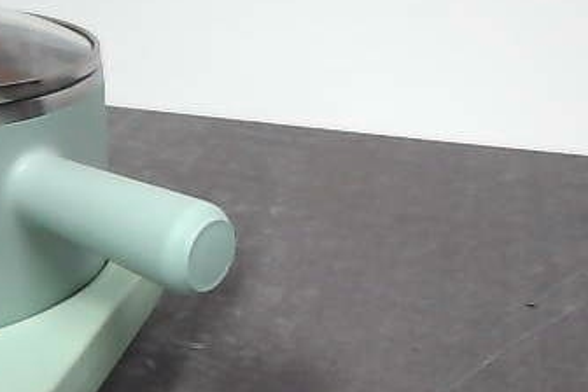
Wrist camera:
### From this photo, how wide is the pot handle at pixel x=167, y=235? Roughly is fine.
roughly 3 centimetres

